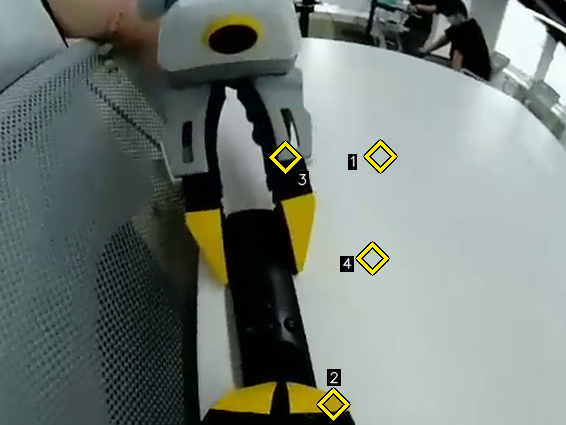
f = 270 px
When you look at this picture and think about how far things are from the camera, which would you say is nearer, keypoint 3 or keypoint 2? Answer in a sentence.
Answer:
Of the two, keypoint 3 and keypoint 2, the one nearest the camera is keypoint 2.
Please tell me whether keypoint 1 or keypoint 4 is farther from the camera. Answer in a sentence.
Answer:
Given keypoint 1 and keypoint 4, the farther one from the lens is keypoint 1.
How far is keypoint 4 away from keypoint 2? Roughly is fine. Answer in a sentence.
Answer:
Keypoint 4 and keypoint 2 are 0.12 m apart.
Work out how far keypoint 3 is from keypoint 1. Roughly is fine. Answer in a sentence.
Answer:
From keypoint 3 to keypoint 1 it is 0.15 m.
